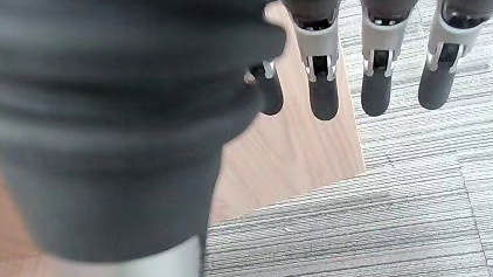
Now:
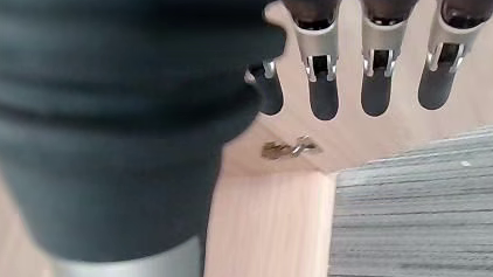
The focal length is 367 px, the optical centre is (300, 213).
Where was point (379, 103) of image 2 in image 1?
on the gripper
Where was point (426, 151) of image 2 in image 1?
[253, 218]
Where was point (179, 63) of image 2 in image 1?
on the gripper
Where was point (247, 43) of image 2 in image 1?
on the gripper
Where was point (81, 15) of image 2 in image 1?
on the gripper
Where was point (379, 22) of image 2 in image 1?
on the gripper
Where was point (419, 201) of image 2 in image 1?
[246, 268]
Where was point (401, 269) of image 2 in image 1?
out of view
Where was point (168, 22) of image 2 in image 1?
on the gripper
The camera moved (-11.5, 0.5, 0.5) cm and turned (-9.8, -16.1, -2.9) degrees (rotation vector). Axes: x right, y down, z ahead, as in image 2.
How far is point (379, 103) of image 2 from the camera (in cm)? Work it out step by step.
In image 1: it moves with the camera, so can't triangulate
Estimated depth ≈ 19.2 cm
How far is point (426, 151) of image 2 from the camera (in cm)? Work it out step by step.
In image 1: (253, 218)
Lens distortion: small
With the camera's turn undone = (253, 218) rotated by (9.8, 16.1, 2.9) degrees = (359, 154)
Parallax in x = 359 − 426 = -67 px
Pixels from centre = 359 − 300 = 59 px
Depth = (focal length × move right − pixels from centre × move ahead) / parallax = (367 × (-11.5) − 59 × 0.5) / (-67) = (-4220.5 − 29.5) / (-67) = -4250 / (-67) = 63.4 cm
